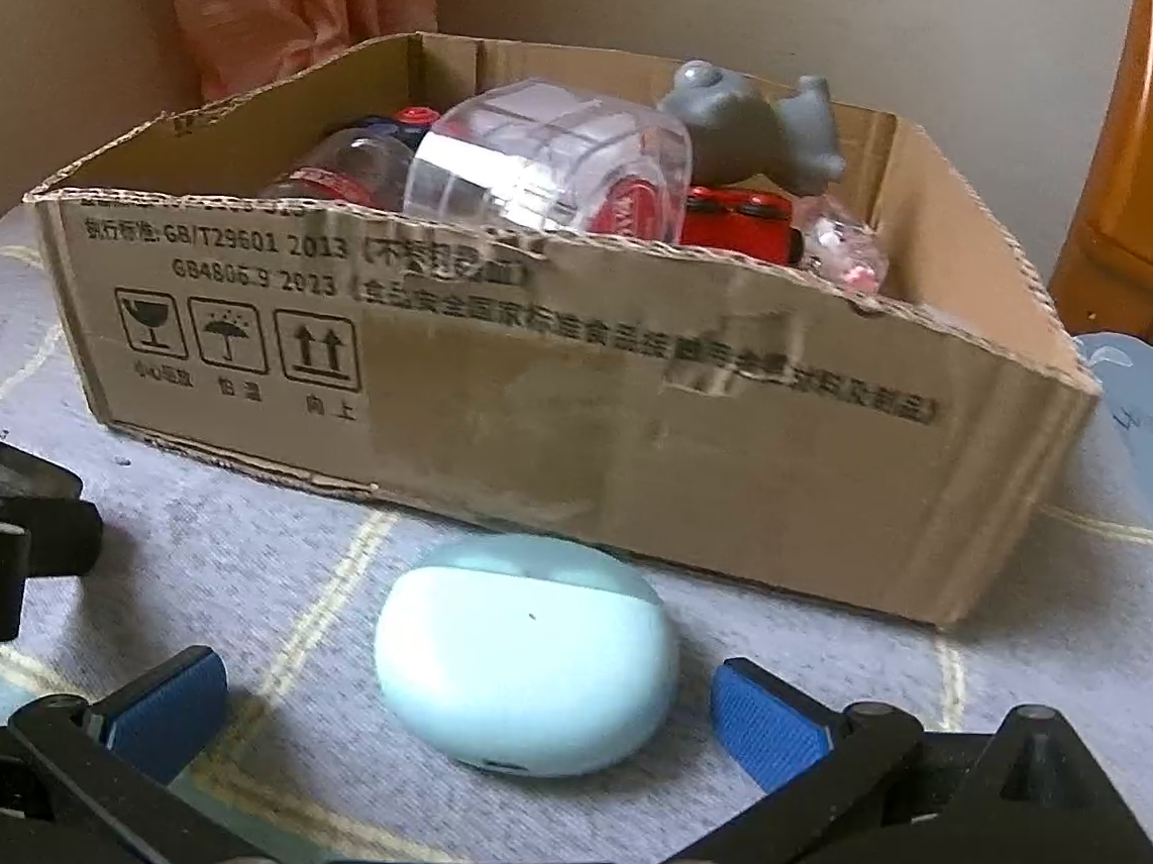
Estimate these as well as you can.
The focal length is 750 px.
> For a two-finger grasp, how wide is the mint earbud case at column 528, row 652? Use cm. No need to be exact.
Just about 6 cm.
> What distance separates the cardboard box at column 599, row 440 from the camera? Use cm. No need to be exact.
Its depth is about 15 cm.
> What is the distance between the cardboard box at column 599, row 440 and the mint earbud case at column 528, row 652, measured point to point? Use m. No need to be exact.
Roughly 0.05 m.
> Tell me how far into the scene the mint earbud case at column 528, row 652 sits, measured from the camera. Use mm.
It's roughly 133 mm from the lens.
